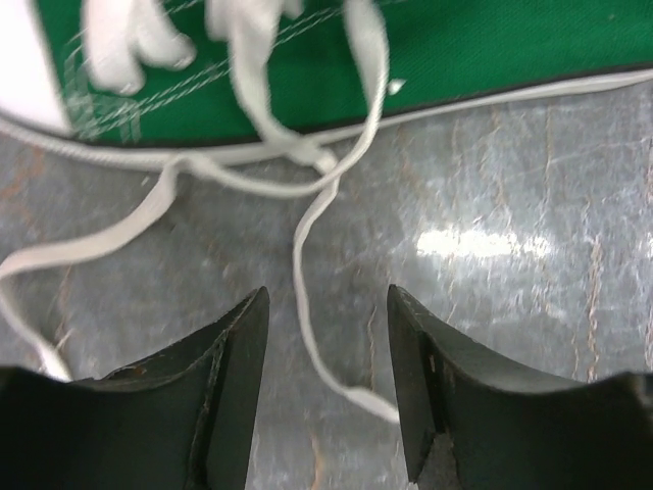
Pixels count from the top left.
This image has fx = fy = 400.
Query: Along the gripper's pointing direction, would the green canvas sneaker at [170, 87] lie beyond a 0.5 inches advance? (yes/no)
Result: yes
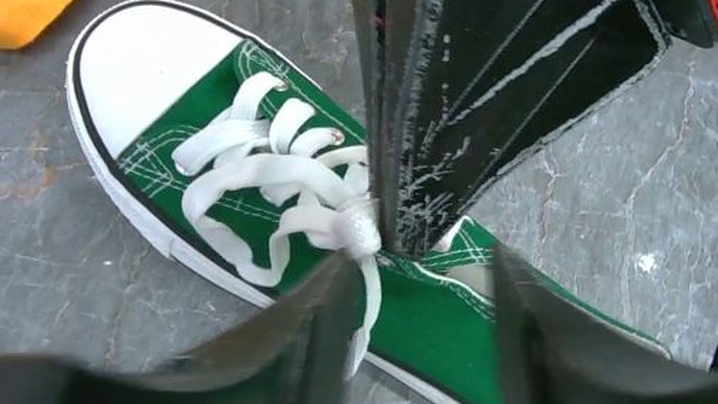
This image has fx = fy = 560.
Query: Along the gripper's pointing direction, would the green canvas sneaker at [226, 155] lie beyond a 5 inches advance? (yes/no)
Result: no
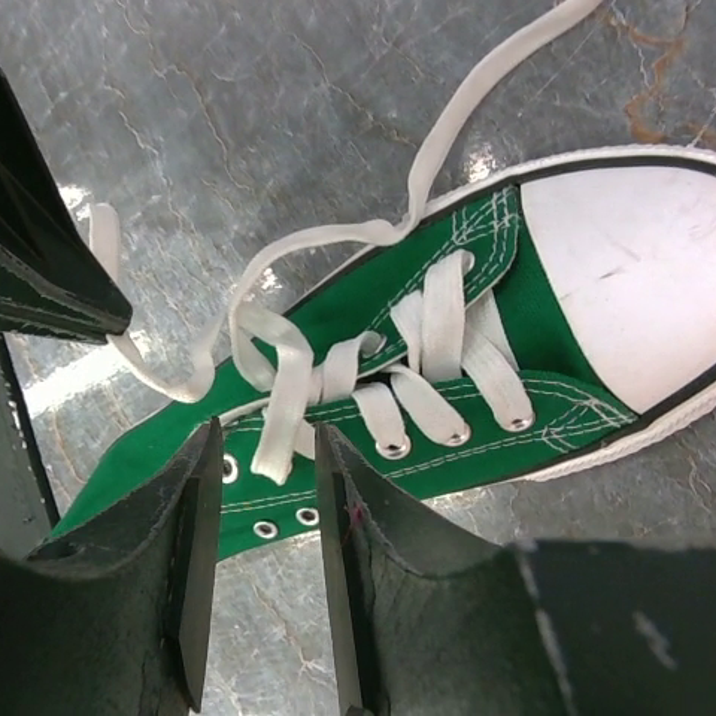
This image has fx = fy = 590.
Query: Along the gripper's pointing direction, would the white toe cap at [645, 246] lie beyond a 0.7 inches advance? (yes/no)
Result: yes
